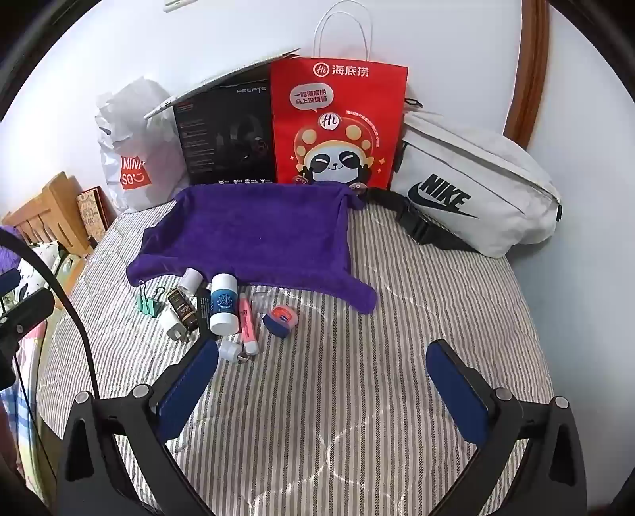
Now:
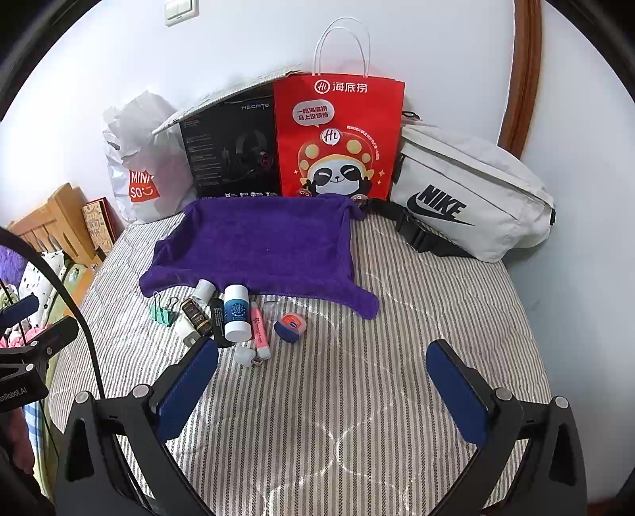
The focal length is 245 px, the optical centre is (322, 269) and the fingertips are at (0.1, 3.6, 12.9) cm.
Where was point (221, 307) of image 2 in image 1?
[207, 298]
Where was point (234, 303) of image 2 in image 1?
[221, 293]
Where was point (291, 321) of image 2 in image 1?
[281, 314]
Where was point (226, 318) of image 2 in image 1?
[212, 309]
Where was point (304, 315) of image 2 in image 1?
[295, 308]
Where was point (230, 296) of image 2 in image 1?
[218, 286]
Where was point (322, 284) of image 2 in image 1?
[317, 276]
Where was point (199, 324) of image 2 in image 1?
[185, 316]
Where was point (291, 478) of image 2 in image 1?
[278, 484]
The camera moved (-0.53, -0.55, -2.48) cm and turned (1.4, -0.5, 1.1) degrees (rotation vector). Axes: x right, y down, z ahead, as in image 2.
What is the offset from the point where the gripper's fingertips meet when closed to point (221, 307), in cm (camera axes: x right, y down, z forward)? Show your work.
In image 1: (207, 298)
Lens distortion: too large to triangulate
Depth by eye ≈ 33.2 cm
Right of the camera ≈ -14.8 cm
Down from the camera ≈ 5.5 cm
Offset = (right, down, depth) - fingertips = (-14.8, 5.5, 33.2) - (0.1, 3.6, 12.9) = (-14.9, 1.9, 20.3) cm
Between the fingers? no
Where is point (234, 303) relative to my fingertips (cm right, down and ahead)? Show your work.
In image 1: (221, 293)
Lens distortion: too large to triangulate
Depth by eye ≈ 31.3 cm
Right of the camera ≈ -11.9 cm
Down from the camera ≈ 4.5 cm
Offset = (right, down, depth) - fingertips = (-11.9, 4.5, 31.3) - (0.1, 3.6, 12.9) = (-12.0, 0.9, 18.4) cm
Between the fingers? no
